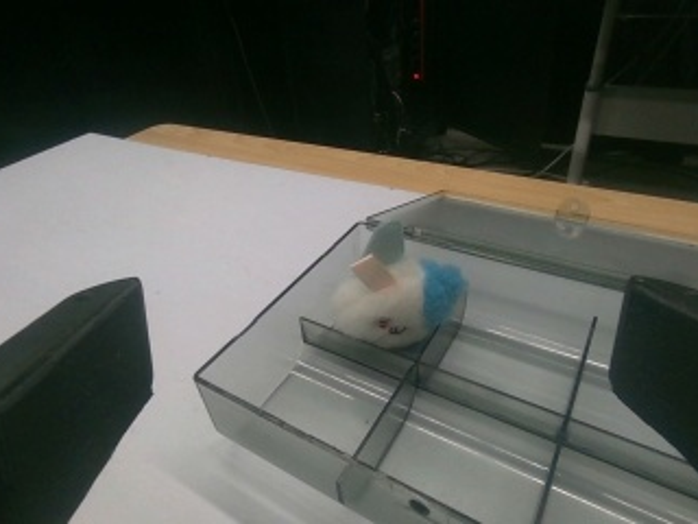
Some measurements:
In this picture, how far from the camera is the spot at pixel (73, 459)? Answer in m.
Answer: 0.059 m
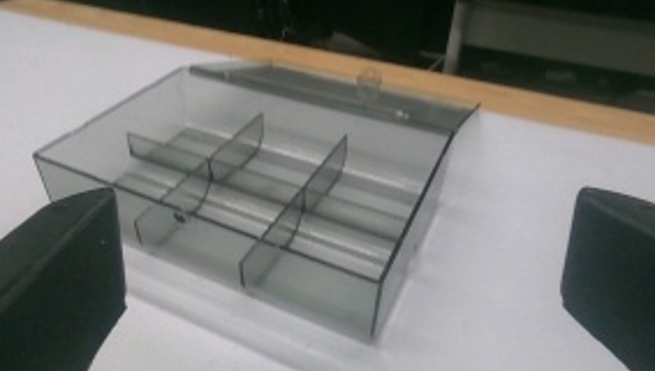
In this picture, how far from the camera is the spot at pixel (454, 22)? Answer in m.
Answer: 1.672 m
